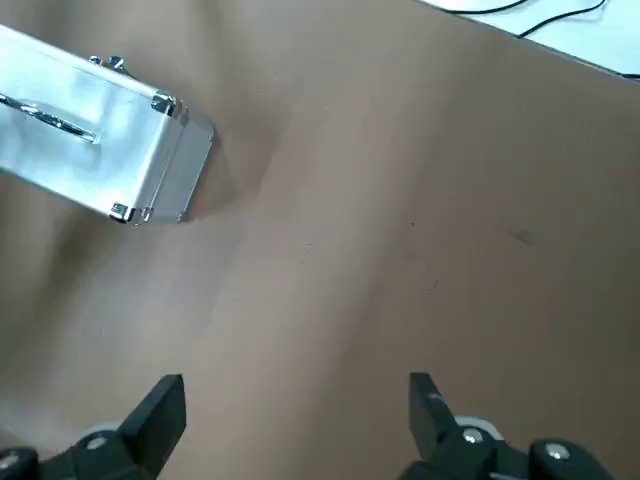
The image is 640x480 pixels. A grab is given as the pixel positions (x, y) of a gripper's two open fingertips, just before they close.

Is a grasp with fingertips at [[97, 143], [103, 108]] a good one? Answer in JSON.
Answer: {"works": false, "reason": "misses"}

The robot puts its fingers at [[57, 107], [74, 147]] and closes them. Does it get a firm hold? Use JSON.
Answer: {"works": true}

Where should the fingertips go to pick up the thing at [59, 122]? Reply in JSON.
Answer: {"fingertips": [[67, 142], [78, 116]]}

